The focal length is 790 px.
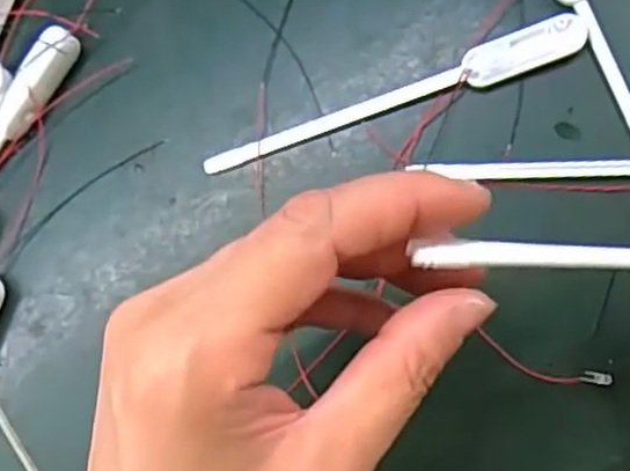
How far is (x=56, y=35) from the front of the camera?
0.304 metres

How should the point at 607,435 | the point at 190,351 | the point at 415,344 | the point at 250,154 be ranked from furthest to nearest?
the point at 250,154, the point at 607,435, the point at 415,344, the point at 190,351

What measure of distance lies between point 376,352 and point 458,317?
22 mm

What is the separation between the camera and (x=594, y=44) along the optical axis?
0.282m

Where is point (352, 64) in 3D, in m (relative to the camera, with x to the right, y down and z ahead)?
(0.014, -0.065, 0.302)

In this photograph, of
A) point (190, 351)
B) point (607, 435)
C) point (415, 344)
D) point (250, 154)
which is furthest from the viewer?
point (250, 154)

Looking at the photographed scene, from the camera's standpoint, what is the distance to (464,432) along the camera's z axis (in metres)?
0.291

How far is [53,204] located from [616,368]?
0.219 m

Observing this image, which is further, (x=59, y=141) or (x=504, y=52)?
(x=59, y=141)

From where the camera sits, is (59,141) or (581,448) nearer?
(581,448)

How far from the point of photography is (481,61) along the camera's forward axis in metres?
0.286

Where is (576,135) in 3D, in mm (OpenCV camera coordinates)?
(95, -36, 284)

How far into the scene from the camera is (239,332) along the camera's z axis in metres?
0.167

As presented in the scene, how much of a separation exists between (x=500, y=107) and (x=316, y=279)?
0.148m

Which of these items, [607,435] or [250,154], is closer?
[607,435]

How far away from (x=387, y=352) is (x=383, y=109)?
12.8 cm

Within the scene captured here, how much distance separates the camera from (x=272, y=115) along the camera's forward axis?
0.991 feet

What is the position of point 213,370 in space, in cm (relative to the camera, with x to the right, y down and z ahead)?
(-2.1, 2.8, 16.6)

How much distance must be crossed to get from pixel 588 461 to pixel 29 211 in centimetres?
22.9

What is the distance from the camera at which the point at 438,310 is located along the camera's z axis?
0.636 feet

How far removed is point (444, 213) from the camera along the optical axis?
0.183 meters

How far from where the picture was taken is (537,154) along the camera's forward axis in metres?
0.286

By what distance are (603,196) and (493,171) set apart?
1.61 inches
